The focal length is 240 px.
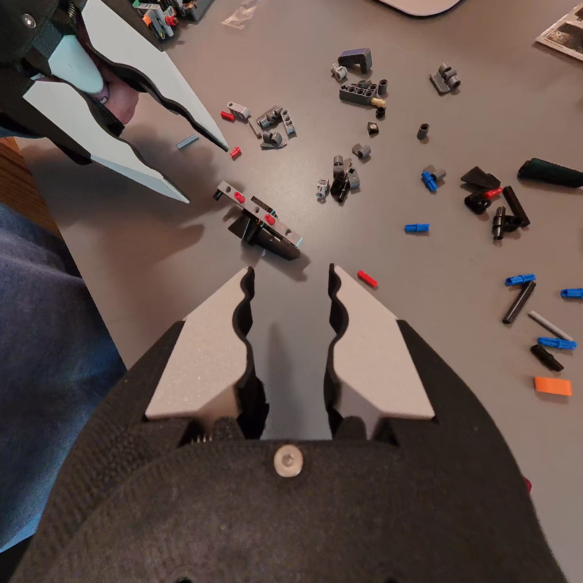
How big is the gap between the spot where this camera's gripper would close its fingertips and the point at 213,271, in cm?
8.2

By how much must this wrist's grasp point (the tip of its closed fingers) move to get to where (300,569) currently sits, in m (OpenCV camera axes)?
(0.001, 0.057, -0.115)

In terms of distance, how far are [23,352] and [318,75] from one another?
1.102 ft

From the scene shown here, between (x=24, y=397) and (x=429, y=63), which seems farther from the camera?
(x=429, y=63)

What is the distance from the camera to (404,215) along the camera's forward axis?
18.4 centimetres

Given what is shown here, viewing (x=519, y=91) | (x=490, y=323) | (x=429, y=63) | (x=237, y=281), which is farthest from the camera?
(x=429, y=63)

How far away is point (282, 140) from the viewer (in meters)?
0.223

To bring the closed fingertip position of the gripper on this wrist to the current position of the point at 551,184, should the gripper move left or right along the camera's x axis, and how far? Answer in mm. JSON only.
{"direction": "right", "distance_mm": 180}

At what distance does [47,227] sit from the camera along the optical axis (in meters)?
0.663

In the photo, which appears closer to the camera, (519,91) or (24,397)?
(24,397)

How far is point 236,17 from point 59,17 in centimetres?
21.5

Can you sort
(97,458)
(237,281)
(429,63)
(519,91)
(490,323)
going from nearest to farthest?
(97,458) → (237,281) → (490,323) → (519,91) → (429,63)

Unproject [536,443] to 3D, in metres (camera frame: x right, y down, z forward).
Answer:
(0.136, 0.084, 0.136)

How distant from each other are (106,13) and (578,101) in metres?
0.328

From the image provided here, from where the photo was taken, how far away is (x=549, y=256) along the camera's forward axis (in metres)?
0.159

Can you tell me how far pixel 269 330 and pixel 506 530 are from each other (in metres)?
0.148

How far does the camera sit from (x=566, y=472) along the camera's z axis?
130mm

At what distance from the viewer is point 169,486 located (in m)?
0.046

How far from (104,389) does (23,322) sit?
3.28 inches

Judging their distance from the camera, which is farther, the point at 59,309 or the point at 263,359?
the point at 59,309

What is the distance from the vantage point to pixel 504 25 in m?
0.211

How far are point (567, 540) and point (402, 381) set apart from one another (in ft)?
0.511

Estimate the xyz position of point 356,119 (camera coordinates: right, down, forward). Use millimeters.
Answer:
(57, -151, 215)

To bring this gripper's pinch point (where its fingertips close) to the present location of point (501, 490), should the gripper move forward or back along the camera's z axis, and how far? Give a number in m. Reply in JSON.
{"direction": "back", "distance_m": 0.103}

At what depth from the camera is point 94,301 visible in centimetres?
21.5

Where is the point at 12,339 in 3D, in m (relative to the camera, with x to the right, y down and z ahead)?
(-0.191, 0.033, 0.167)

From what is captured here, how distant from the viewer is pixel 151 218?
0.228 meters
